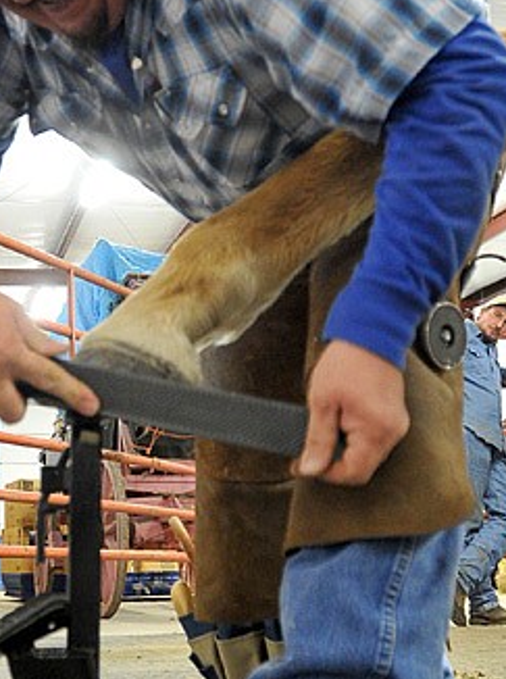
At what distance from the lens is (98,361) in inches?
42.1

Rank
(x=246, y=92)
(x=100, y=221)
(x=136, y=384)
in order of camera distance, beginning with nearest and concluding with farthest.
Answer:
(x=136, y=384) → (x=246, y=92) → (x=100, y=221)

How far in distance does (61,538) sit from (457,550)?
4.55 meters

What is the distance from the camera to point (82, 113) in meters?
1.49

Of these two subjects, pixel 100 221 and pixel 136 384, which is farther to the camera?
pixel 100 221

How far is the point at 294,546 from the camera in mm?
1126

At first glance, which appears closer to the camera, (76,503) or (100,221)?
(76,503)

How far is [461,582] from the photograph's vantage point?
209 inches

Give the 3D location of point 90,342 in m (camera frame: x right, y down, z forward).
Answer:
(-0.15, 0.00, 1.10)

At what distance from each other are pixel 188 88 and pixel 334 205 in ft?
0.74

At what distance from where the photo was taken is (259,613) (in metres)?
1.56

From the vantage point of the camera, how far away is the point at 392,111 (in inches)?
43.0

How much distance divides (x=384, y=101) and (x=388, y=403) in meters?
0.27

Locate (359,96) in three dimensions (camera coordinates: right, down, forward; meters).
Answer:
(0.10, -0.22, 1.08)

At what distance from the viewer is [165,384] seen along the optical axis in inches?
39.9

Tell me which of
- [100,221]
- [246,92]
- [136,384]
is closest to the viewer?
[136,384]

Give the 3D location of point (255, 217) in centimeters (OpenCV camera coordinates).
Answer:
(0, -12, 120)

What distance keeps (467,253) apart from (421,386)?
5.4 inches

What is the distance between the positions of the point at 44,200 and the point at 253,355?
998 centimetres

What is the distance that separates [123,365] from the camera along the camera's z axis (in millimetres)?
1063

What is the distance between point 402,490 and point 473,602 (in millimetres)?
4648

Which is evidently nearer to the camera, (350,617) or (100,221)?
(350,617)

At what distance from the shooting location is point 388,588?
42.5 inches
